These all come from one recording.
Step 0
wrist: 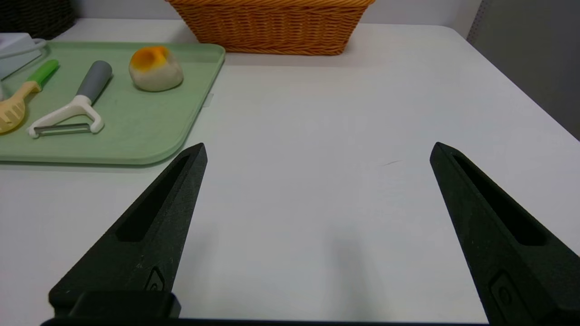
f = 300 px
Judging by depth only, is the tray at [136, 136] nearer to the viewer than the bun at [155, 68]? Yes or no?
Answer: yes
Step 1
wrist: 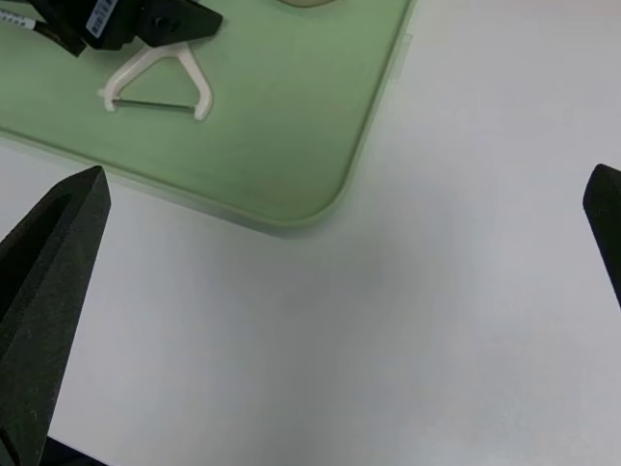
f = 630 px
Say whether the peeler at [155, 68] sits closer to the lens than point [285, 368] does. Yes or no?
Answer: no
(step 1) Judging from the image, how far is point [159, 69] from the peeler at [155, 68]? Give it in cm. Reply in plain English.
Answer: Close to 0.3 centimeters.
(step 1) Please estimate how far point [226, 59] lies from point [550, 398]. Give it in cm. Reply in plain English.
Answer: They're about 25.8 centimeters apart.
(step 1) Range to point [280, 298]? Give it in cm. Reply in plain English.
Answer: The depth is 33.5 centimeters.
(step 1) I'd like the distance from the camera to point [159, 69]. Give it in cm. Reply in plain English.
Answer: Estimated at 37.8 centimeters.
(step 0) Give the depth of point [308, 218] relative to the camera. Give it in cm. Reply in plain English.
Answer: Roughly 22.6 centimeters.
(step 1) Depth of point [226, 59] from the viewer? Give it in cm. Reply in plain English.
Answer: Roughly 37.4 centimeters.
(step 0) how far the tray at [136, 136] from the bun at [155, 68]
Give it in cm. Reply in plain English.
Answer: It's about 9.6 centimeters.
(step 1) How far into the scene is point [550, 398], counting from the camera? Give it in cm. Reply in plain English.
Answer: That's 30.7 centimeters.
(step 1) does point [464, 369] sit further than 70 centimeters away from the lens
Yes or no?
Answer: no
